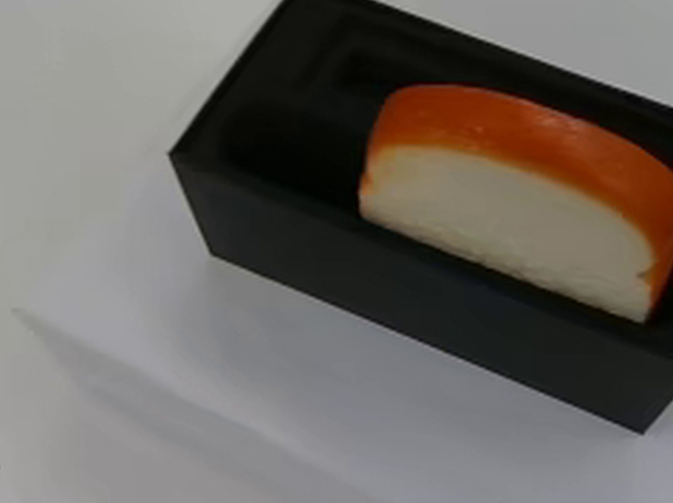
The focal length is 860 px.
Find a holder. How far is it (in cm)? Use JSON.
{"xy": [456, 309], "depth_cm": 30.6}
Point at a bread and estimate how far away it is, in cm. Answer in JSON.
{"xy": [535, 204], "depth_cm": 24.6}
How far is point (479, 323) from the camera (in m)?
0.307
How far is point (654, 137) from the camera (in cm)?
31.2
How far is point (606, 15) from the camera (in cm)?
56.4
